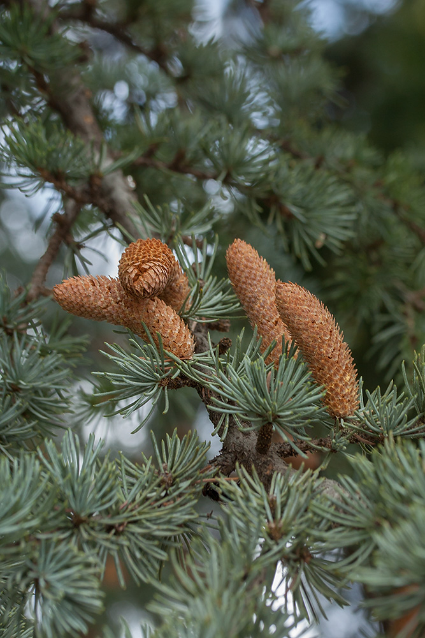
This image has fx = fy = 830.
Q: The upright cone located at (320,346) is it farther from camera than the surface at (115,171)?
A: No
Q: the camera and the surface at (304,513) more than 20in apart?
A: No
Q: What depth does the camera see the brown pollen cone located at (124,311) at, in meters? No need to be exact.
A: 0.27m
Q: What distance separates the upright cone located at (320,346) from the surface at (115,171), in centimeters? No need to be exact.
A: 15cm
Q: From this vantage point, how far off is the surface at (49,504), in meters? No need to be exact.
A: 0.23m
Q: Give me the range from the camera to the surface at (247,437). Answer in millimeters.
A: 265mm
